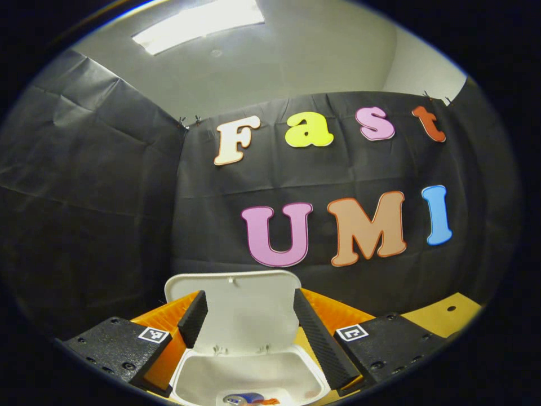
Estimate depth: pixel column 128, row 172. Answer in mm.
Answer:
roughly 539 mm
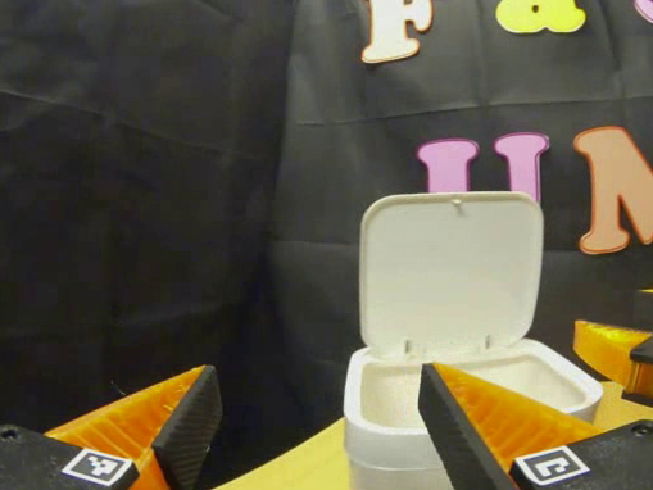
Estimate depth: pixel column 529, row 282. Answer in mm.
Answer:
roughly 411 mm
